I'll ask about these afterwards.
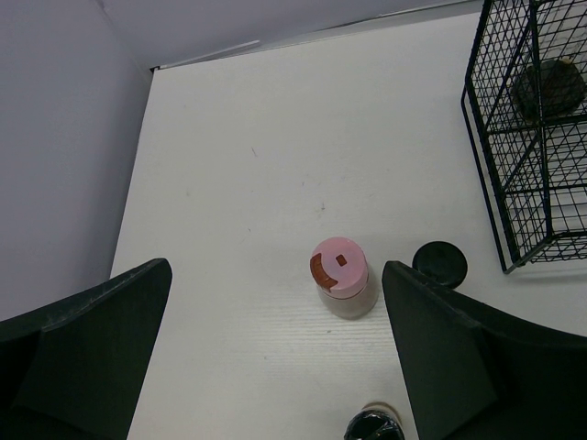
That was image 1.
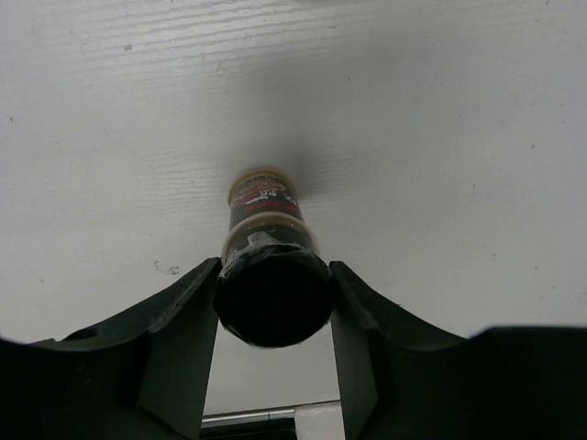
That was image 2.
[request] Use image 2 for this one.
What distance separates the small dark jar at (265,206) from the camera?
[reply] About 0.153 m.
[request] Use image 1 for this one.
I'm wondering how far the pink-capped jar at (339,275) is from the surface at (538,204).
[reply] Best guess: 0.243 m.
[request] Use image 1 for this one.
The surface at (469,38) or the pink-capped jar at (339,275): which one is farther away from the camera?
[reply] Looks like the surface at (469,38).
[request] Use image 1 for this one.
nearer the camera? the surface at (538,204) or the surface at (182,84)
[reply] Pretty sure it's the surface at (538,204).
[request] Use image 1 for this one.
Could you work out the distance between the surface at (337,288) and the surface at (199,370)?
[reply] That's roughly 0.208 m.
